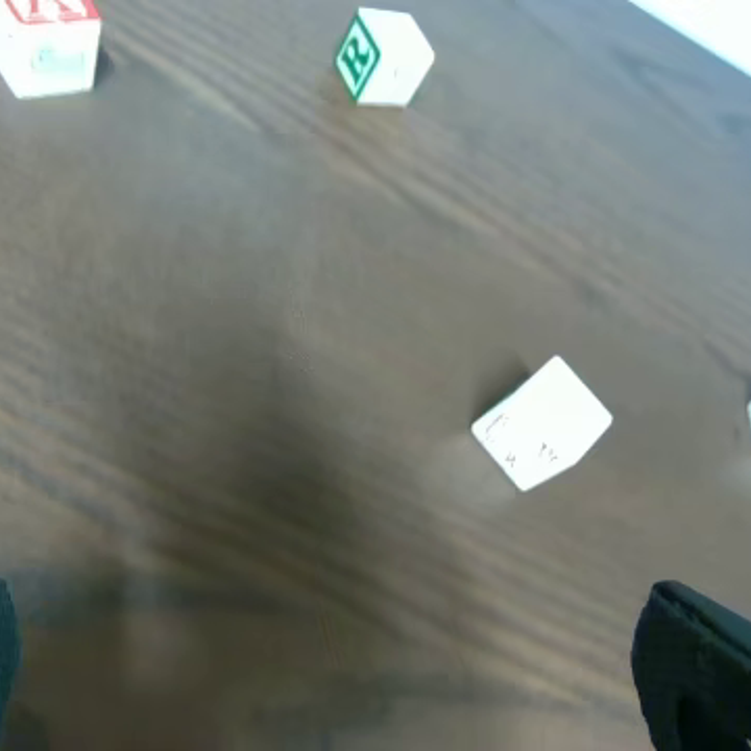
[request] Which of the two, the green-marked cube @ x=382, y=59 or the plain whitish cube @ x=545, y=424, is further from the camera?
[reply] green-marked cube
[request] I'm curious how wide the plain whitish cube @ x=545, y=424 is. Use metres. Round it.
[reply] 0.04
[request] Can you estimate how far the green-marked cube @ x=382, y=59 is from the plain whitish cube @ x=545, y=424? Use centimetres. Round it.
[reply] 18
